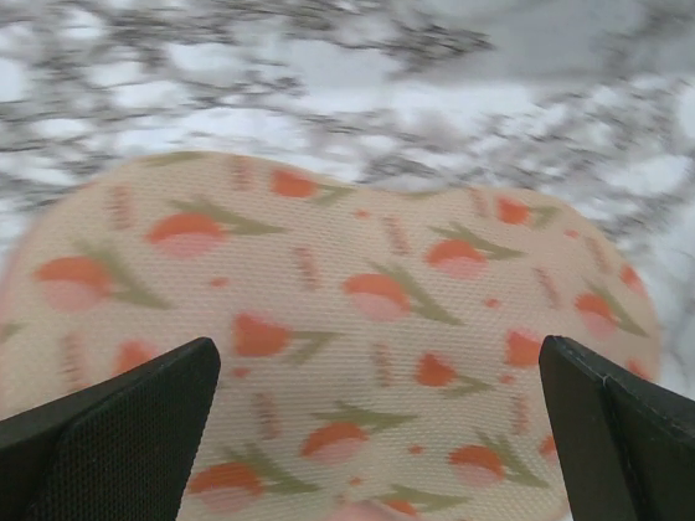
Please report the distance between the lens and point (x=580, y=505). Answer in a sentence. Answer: From the viewpoint of this photo, point (x=580, y=505) is 11.1 cm away.
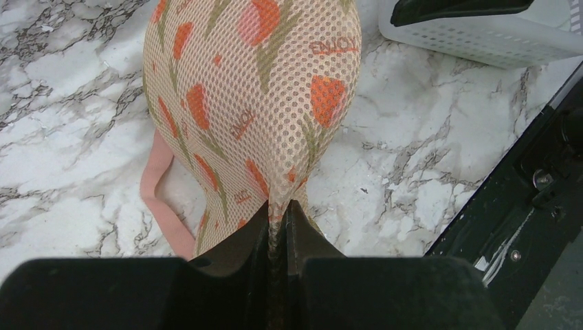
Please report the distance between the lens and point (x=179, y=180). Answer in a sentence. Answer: From the viewpoint of this photo, point (x=179, y=180) is 26.5 cm away.
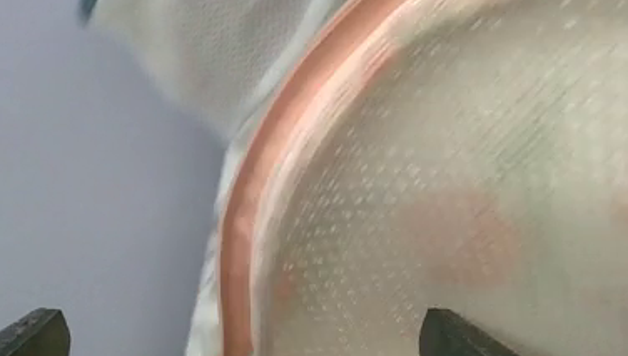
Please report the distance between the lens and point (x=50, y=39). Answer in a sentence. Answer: From the viewpoint of this photo, point (x=50, y=39) is 56.8 cm away.
